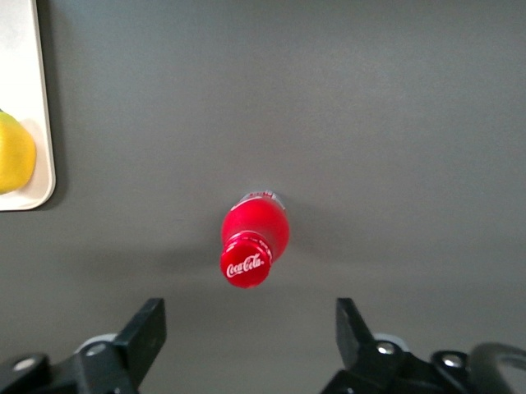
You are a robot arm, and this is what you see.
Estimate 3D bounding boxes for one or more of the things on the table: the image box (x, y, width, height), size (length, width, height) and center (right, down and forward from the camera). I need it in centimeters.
red coca-cola bottle: [220, 190, 69, 98]; [4.2, 4.2, 17.8]; [-0.3, 1.8, 25.6] cm

